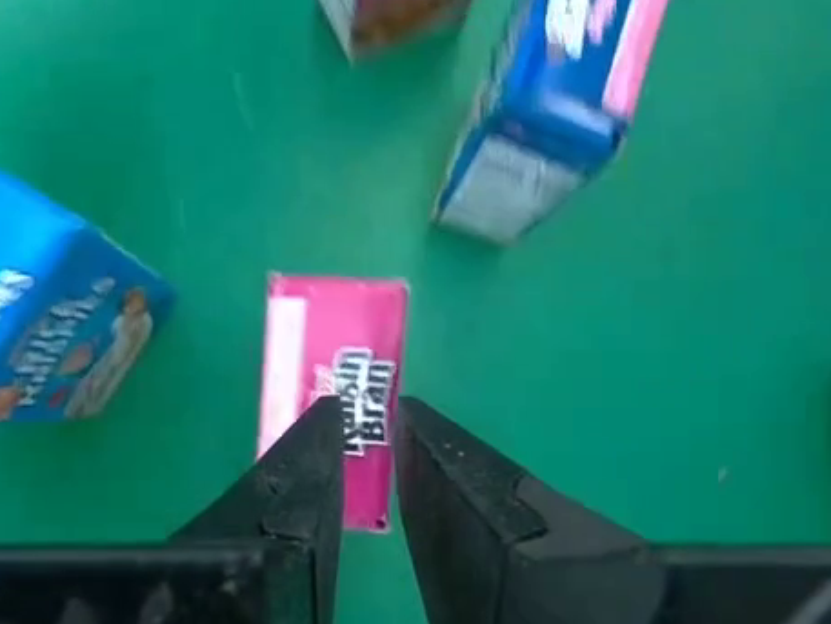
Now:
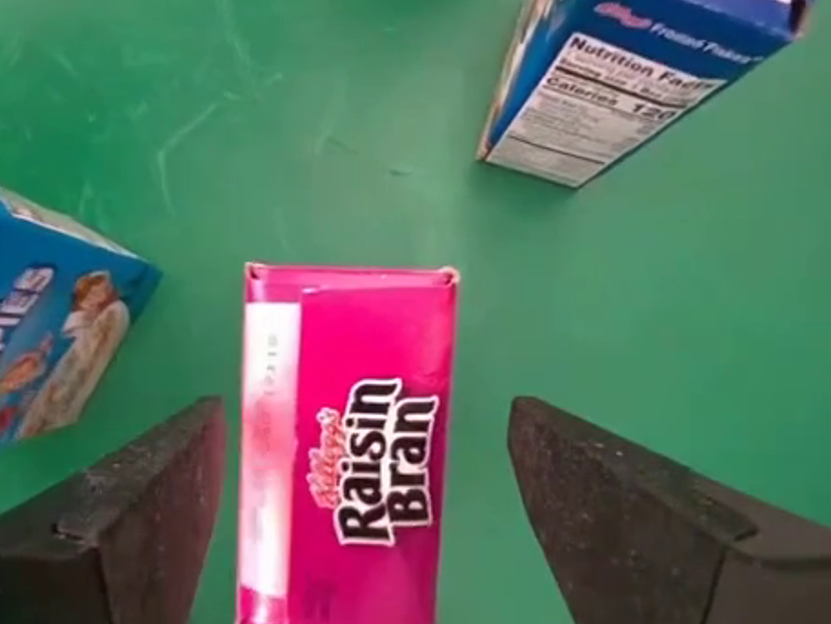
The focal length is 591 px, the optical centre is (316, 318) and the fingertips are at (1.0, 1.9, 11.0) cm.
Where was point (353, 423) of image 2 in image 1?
[337, 376]
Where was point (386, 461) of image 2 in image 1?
[359, 401]
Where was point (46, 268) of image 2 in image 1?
[112, 278]
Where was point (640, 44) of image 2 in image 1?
[529, 148]
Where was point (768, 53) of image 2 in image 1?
[604, 163]
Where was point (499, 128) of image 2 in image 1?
[446, 198]
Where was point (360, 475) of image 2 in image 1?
[342, 409]
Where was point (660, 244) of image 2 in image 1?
[569, 292]
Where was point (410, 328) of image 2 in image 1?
[377, 318]
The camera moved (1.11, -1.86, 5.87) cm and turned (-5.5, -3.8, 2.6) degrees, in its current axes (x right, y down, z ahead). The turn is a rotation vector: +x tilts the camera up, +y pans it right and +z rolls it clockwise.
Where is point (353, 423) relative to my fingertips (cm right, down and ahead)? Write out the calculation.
In image 1: (337, 376)
Lens distortion: small
Corrected for the turn = (337, 376) rotated by (5.5, 3.8, -2.6) degrees = (378, 317)
Parallax in y = 317 − 423 = -106 px
Pixels from centre = 317 − 318 = -1 px
Depth = (focal length × move down − pixels from centre × move ahead) / parallax = (591 × (-1.86) − (-1) × 5.87) / (-106) = (-1099.26 − (-5.87)) / (-106) = -1093.39 / (-106) = 10.3 cm
Right of the camera = (x − centre x) × depth / focal length = (353 − 316) × 10.3 / 591 = 0.6 cm
Down from the camera = (y − centre y) × depth / focal length = (423 − 318) × 10.3 / 591 = 1.8 cm
Offset = (right, down, depth) − fingertips = (0.6, 1.8, 10.3) − (1.0, 1.9, 11.0) = (-0.4, -0.1, -0.7) cm
Would the fingertips close on that exact spot? yes
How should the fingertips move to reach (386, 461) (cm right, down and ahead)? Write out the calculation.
In image 1: (359, 401)
Lens distortion: small
Corrected for the turn = (359, 401) rotated by (5.5, 3.8, -2.6) degrees = (401, 341)
Parallax in y = 341 − 461 = -120 px
Pixels from centre = 341 − 318 = 23 px
Depth = (focal length × move down − pixels from centre × move ahead) / parallax = (591 × (-1.86) − 23 × 5.87) / (-120) = (-1099.26 − 135.01) / (-120) = -1234.27 / (-120) = 10.3 cm
Right of the camera = (x − centre x) × depth / focal length = (386 − 316) × 10.3 / 591 = 1.2 cm
Down from the camera = (y − centre y) × depth / focal length = (461 − 318) × 10.3 / 591 = 2.5 cm
Offset = (right, down, depth) − fingertips = (1.2, 2.5, 10.3) − (1.0, 1.9, 11.0) = (0.2, 0.6, -0.7) cm
Would the fingertips close on that exact spot? yes
